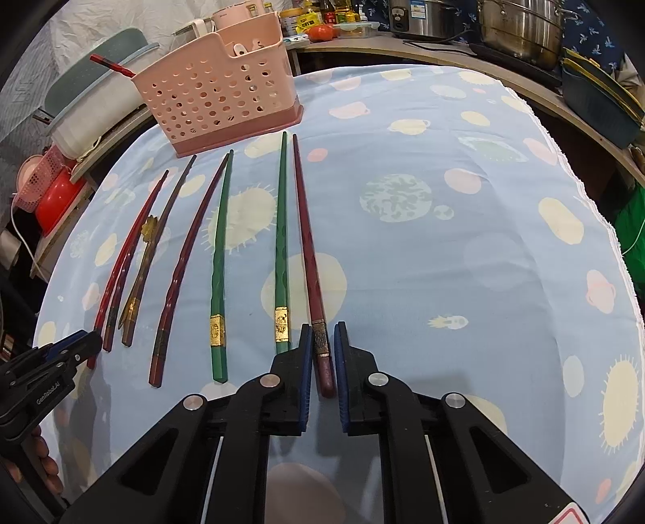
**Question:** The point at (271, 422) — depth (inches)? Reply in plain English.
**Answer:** The depth of the point at (271, 422) is 2.5 inches.

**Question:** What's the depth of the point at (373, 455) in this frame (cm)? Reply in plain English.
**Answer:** The estimated depth of the point at (373, 455) from the camera is 9.0 centimetres.

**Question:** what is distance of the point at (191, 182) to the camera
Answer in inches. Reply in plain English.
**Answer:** The point at (191, 182) lies at roughly 9.3 inches from the camera.

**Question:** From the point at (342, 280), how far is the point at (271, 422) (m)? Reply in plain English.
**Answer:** The distance separating the point at (342, 280) and the point at (271, 422) is roughly 0.091 metres.

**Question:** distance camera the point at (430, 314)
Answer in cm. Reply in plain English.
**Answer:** The point at (430, 314) sits 11.9 centimetres from the camera.

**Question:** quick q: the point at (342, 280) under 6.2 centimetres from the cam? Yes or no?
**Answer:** no

